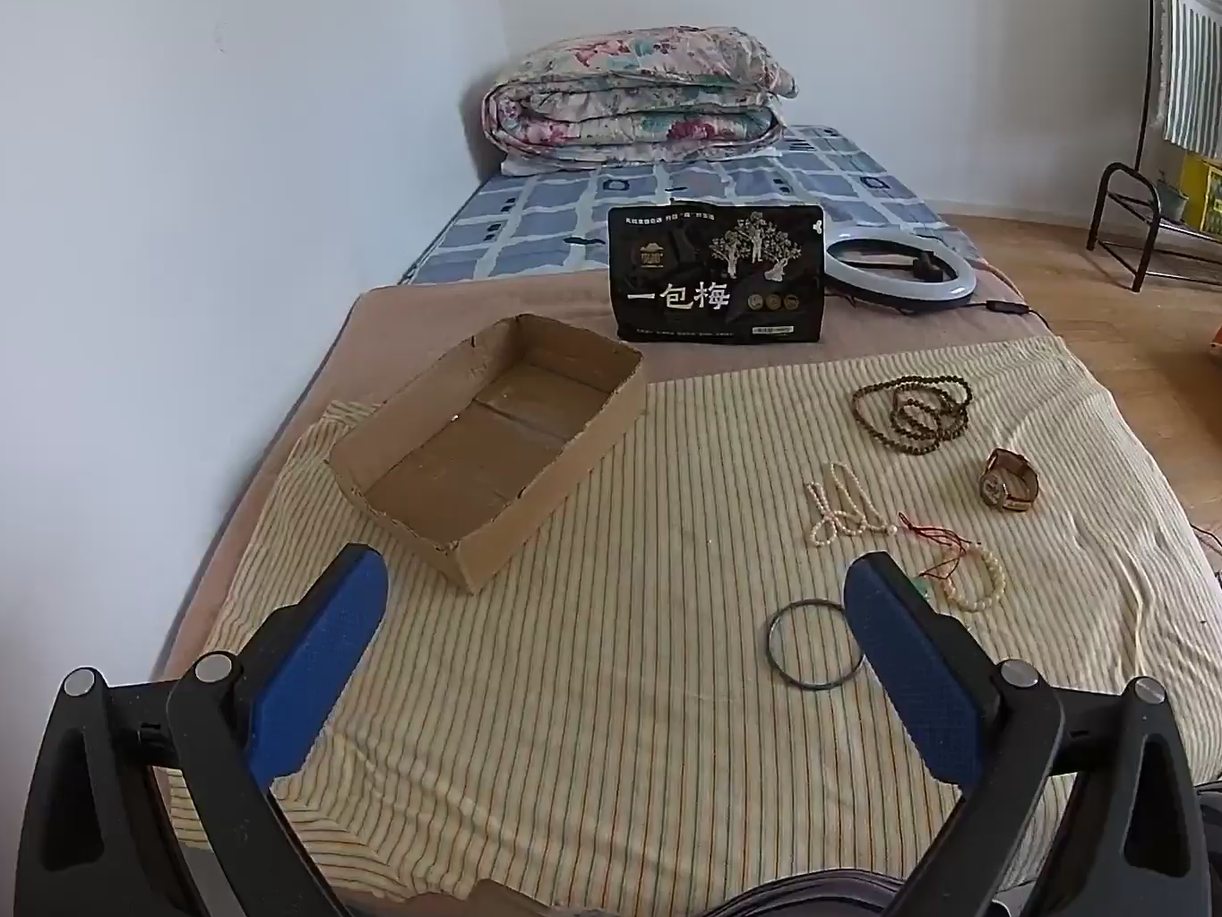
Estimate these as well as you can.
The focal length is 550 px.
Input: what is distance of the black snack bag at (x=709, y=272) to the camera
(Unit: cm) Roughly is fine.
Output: Looks like 59 cm.
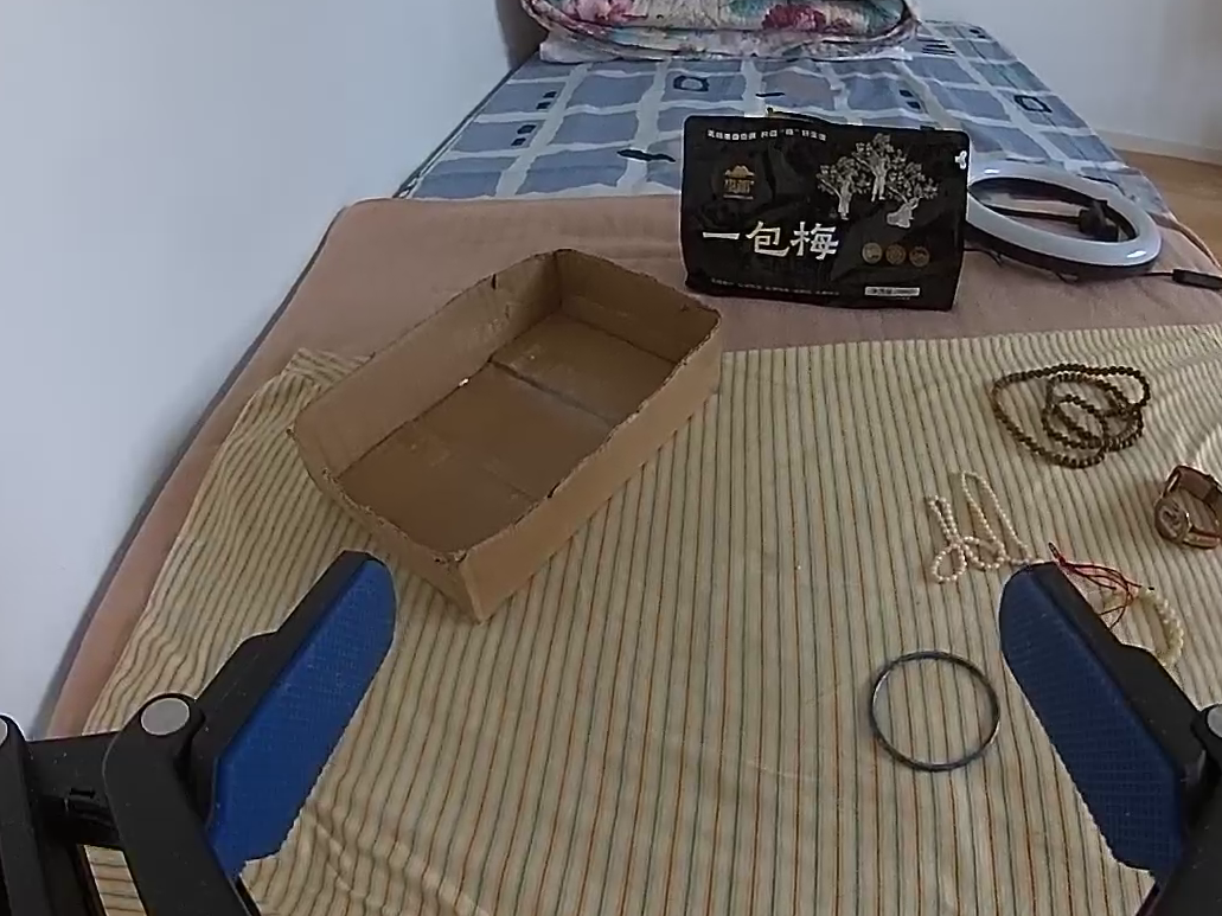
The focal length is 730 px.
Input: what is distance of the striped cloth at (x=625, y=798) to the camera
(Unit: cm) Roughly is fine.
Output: Looks like 30 cm.
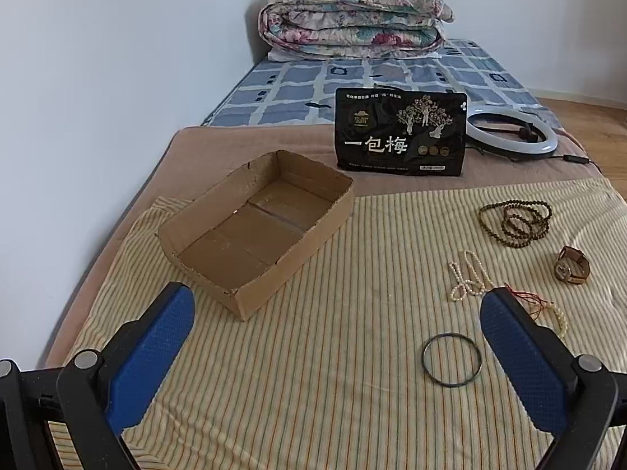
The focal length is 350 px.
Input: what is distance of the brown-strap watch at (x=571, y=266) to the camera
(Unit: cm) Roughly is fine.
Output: Looks like 42 cm.
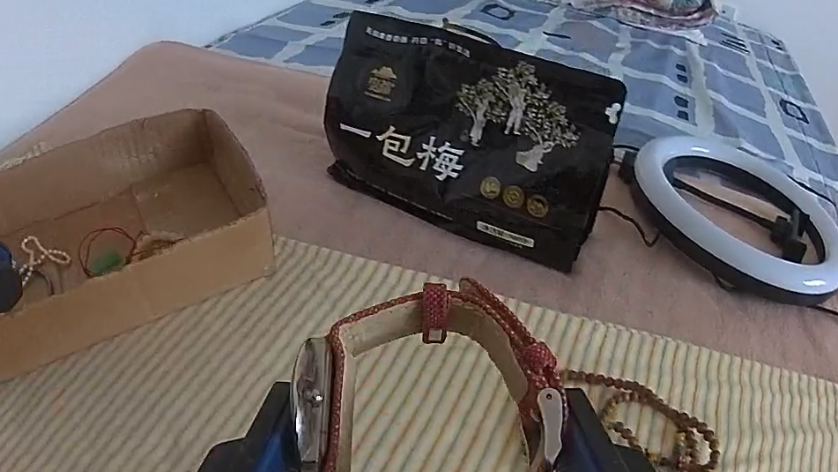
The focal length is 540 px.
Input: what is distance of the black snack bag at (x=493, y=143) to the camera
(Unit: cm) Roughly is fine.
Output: Looks like 40 cm.
